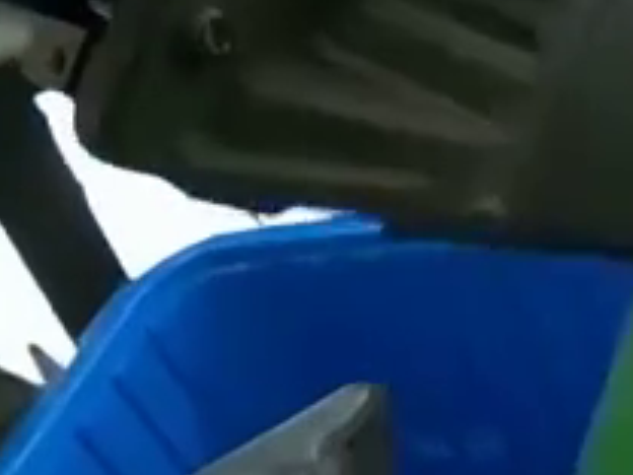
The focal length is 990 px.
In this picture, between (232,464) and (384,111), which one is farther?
(384,111)

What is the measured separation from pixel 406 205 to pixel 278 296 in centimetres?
38.2

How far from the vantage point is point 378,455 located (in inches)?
4.04

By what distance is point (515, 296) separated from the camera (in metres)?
0.458

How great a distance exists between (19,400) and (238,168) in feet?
1.628

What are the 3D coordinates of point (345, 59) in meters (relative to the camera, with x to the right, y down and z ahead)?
(0.004, -0.021, 0.121)

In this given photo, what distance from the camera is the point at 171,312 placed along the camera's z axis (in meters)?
0.489

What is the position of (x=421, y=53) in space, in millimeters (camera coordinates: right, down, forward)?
(12, -21, 115)

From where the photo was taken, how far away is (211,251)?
498mm

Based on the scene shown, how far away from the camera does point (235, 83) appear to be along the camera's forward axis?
0.391 feet

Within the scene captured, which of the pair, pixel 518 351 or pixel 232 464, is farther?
pixel 518 351

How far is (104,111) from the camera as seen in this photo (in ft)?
0.389

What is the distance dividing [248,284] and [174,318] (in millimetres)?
36

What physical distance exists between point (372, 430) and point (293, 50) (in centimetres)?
4.7

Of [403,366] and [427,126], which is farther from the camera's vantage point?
[403,366]

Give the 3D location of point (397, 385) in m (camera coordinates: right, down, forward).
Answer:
(0.042, 0.075, 0.508)

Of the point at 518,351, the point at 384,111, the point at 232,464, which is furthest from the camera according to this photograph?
the point at 518,351

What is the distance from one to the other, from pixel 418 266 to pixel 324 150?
0.347m

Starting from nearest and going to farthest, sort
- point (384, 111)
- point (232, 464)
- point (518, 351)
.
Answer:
point (232, 464) < point (384, 111) < point (518, 351)

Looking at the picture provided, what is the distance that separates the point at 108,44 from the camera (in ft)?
0.386

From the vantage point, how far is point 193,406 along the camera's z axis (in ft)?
1.625

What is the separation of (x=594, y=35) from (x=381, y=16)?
25 millimetres

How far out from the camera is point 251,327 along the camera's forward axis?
1.668 feet
